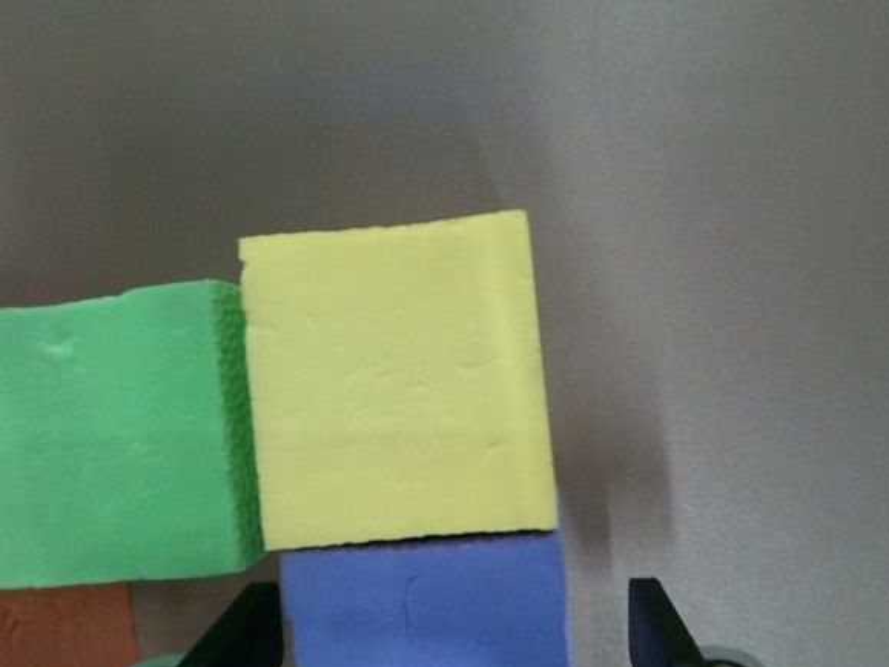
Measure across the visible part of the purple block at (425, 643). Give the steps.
True size ≈ 5.6 cm
Opposite edges: (295, 653), (566, 633)
Size in the image = √((566 - 295)² + (653 - 633)²) = 272 px
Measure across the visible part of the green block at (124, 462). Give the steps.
True size ≈ 5.9 cm
Opposite edges: (113, 297), (132, 579)
Size in the image = √((132 - 113)² + (579 - 297)²) = 283 px
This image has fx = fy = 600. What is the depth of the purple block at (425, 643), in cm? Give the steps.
Distance from the camera = focal length × true size / size in the image = 600 × 5.6 / 272 = 12.4 cm
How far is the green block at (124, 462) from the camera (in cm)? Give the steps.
Distance from the camera = focal length × true size / size in the image = 600 × 5.9 / 283 = 12.5 cm
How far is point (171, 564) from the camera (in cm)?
12.2
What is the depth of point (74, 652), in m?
0.159
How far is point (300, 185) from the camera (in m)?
0.183
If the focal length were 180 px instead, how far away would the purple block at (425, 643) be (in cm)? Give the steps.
Distance from the camera = focal length × true size / size in the image = 180 × 5.6 / 272 = 3.7 cm
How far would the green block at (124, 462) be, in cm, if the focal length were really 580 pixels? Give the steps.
Distance from the camera = focal length × true size / size in the image = 580 × 5.9 / 283 = 12.1 cm
